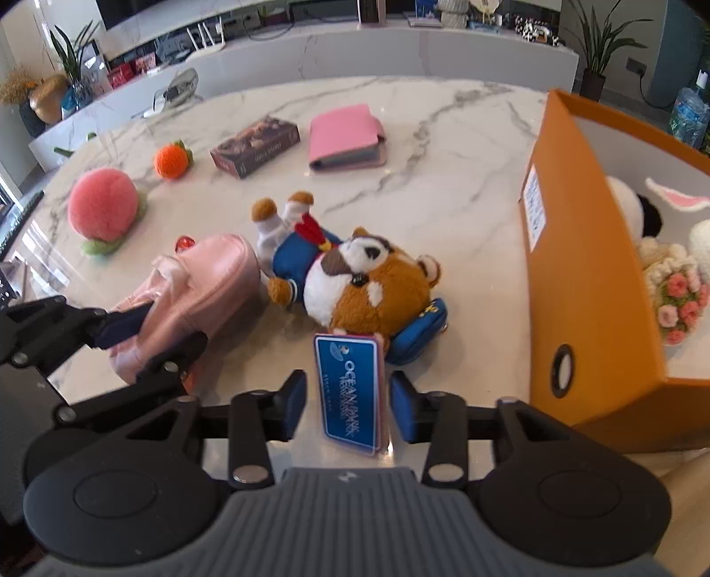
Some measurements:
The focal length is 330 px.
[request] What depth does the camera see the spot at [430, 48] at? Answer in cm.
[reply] Estimated at 110.3 cm.
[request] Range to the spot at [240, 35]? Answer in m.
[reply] Close to 1.219 m.
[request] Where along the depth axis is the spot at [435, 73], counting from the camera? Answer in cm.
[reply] Roughly 120.4 cm from the viewpoint.
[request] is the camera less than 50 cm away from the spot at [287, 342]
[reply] yep
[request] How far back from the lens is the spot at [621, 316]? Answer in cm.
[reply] Somewhere near 9.1 cm.
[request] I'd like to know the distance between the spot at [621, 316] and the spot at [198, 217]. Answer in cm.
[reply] Roughly 33.4 cm.
